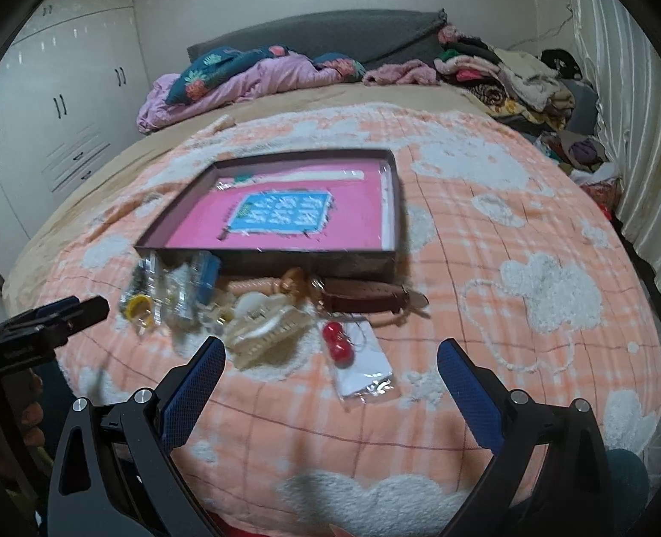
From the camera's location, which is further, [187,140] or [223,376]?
[187,140]

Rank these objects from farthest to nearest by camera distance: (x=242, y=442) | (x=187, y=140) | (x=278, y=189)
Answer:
(x=187, y=140) → (x=278, y=189) → (x=242, y=442)

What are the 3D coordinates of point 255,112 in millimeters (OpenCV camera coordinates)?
(-313, -646, 918)

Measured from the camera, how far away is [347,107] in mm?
714

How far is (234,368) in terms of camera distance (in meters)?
0.193

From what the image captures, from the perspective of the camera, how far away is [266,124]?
0.693 m

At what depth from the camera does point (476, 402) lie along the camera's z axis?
0.231ft

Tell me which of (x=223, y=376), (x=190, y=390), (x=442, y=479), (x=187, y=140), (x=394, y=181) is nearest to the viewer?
(x=190, y=390)

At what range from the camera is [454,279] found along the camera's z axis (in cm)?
22.1

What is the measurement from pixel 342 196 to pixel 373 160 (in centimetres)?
9.1

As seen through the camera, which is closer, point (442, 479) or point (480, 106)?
point (442, 479)

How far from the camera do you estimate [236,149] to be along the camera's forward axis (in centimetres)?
54.2

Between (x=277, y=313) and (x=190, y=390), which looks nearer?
(x=190, y=390)

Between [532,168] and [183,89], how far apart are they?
168.4 centimetres

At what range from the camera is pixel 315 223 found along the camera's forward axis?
30.0 cm

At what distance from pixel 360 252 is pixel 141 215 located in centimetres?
43.7

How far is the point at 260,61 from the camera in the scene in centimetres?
117.4

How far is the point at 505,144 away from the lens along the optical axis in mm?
455

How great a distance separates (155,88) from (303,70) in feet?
3.508

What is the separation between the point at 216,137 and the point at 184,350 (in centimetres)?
65.6

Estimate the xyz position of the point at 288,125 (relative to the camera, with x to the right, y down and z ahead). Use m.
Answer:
(-0.115, -0.395, 0.640)

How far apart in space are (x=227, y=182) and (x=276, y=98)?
1026mm

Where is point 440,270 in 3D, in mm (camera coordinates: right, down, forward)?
(102, 2, 229)
